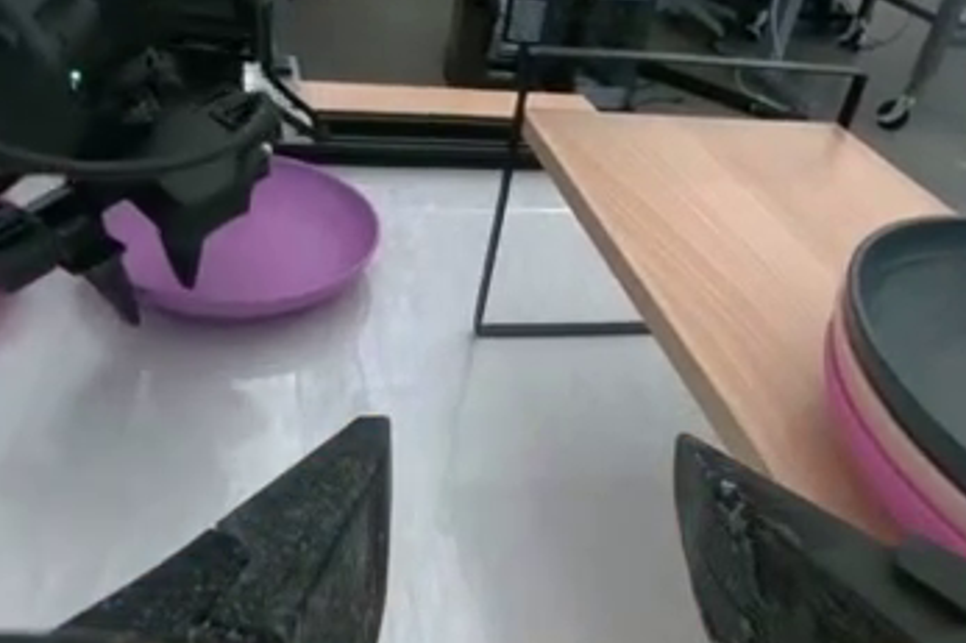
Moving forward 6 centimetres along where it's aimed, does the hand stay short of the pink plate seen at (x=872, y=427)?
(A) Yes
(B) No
A
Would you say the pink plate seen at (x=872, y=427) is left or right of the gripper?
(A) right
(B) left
A
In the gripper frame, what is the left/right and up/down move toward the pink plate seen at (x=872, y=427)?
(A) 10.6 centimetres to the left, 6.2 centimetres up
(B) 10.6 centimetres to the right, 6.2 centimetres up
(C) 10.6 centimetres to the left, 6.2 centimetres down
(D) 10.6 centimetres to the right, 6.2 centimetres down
D
